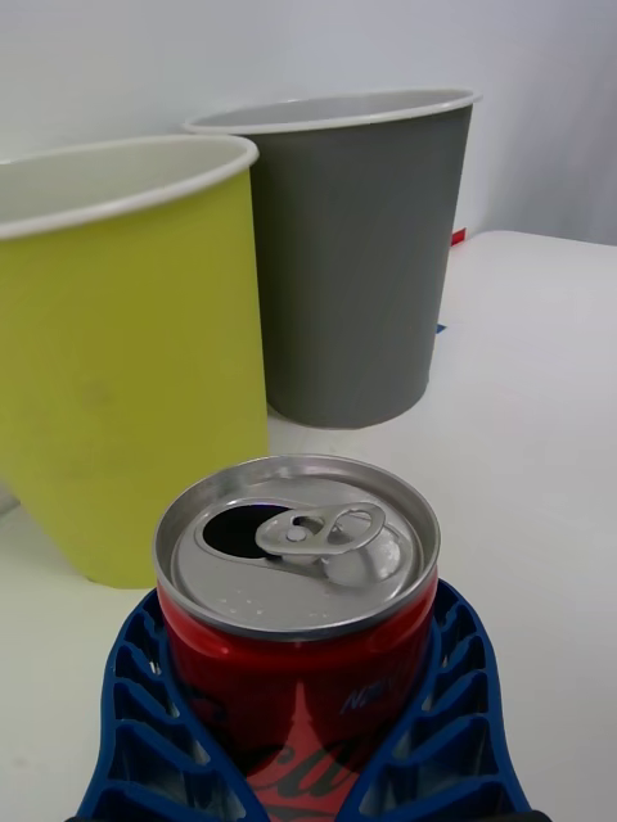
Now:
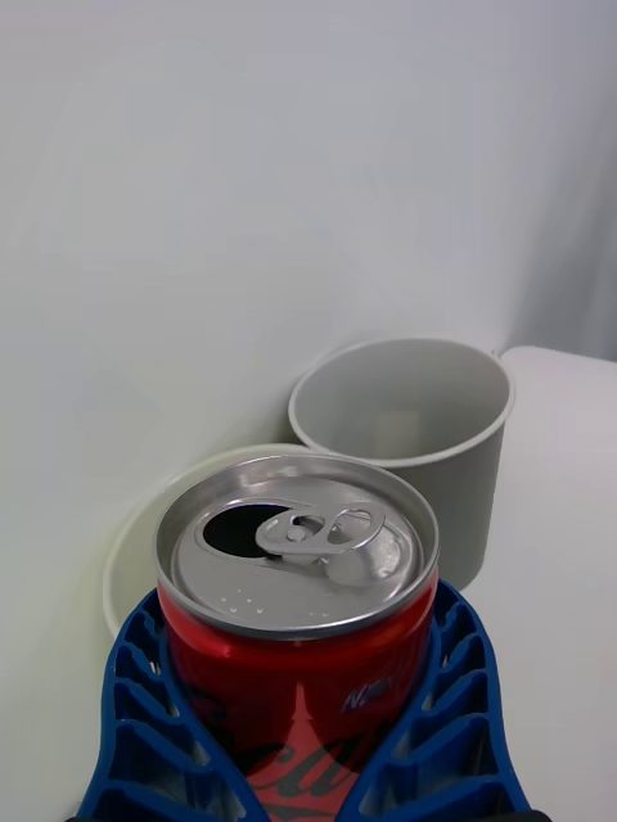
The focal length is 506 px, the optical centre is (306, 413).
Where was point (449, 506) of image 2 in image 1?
[377, 248]
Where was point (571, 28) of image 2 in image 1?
out of view
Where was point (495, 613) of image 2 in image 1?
[428, 441]
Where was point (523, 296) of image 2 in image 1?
[503, 168]
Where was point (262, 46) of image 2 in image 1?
out of view
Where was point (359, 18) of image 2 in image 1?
out of view
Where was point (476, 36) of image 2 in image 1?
out of view
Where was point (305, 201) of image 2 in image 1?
out of view
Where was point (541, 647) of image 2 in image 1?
[482, 474]
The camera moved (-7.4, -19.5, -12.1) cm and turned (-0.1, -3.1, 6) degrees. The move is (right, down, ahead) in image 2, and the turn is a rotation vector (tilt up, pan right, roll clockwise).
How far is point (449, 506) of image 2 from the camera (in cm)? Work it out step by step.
Match in image 1: (377, 248)
Lens distortion: small
With the camera's turn undone = (377, 248) rotated by (0.1, 3.1, -6) degrees = (387, 238)
Parallax in y = 238 - 506 = -268 px
Pixels from centre = 238 - 413 = -175 px
Depth = (focal length * move down - pixels from centre * move ahead) / parallax = (506 * (-19.5) - (-175) * (-12.1)) / (-268) = (-9867 - 2117.5) / (-268) = -11984.5 / (-268) = 44.7 cm
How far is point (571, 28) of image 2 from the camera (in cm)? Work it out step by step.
Match in image 1: out of view, so can't triangulate
Estimated depth ≈ 67.1 cm
